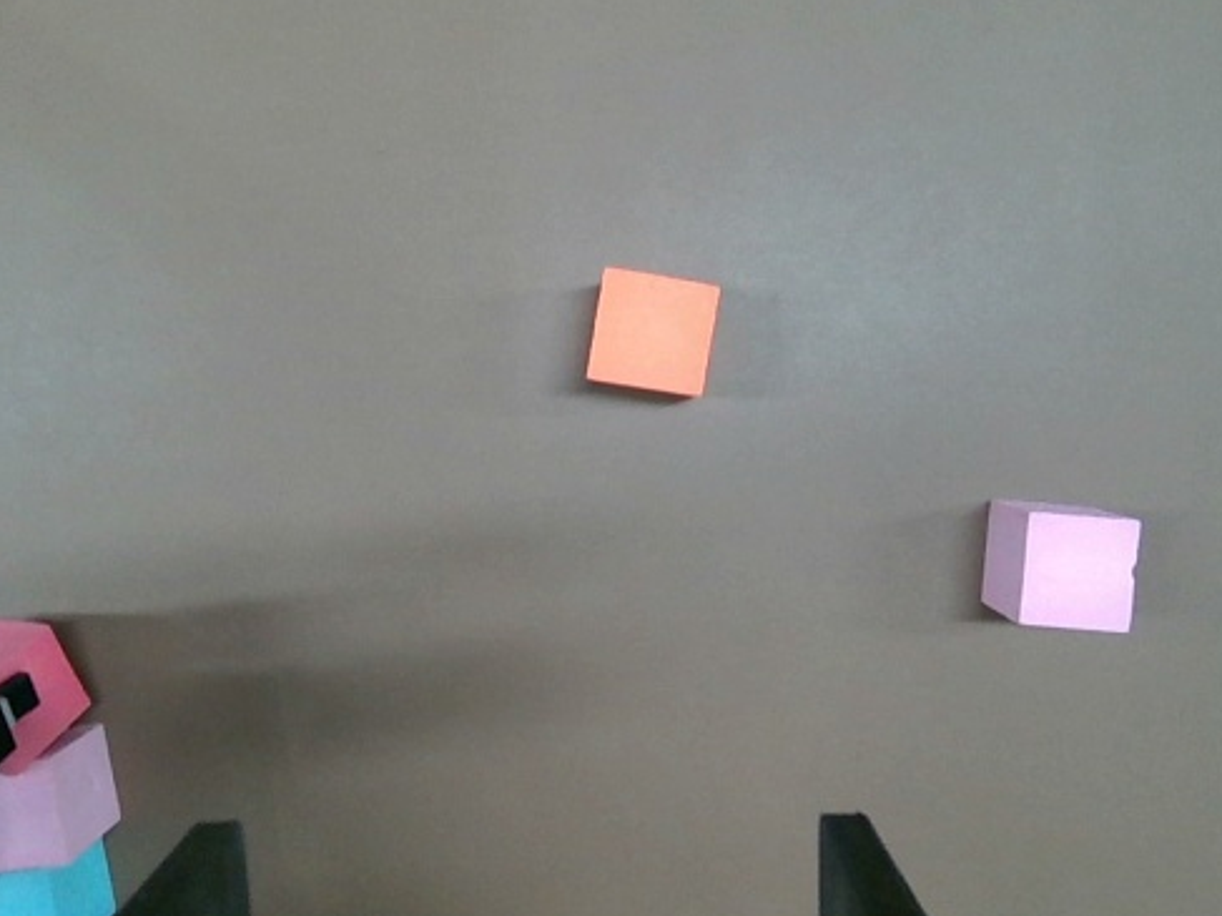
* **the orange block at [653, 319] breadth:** 0.062 m
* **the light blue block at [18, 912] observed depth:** 0.534 m
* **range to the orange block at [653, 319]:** 0.510 m
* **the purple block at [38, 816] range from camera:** 0.529 m
